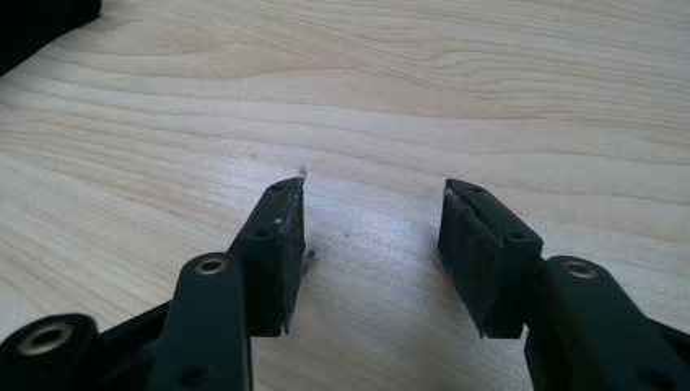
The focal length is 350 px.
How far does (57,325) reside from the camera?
0.06m

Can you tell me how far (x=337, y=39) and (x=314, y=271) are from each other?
10.7 centimetres

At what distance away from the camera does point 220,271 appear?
67mm

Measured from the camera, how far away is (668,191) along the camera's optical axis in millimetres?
115

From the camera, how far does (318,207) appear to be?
0.384ft

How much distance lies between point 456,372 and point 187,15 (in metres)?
0.19

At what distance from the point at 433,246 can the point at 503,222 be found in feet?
0.12

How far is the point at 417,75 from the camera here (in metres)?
0.15

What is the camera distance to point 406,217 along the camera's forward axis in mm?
114

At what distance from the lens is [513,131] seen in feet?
0.42

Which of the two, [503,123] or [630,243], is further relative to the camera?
[503,123]

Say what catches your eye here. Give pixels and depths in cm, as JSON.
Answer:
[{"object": "cloth", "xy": [41, 20], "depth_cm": 16.1}]

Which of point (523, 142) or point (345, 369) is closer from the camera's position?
point (345, 369)

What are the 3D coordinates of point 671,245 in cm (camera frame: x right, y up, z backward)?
(9.9, -1.5, -10.6)

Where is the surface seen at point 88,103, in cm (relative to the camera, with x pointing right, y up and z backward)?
(-10.6, 3.9, -14.5)

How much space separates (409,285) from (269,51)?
11.8 cm

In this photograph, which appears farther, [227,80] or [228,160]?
[227,80]

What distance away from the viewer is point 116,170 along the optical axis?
0.13m
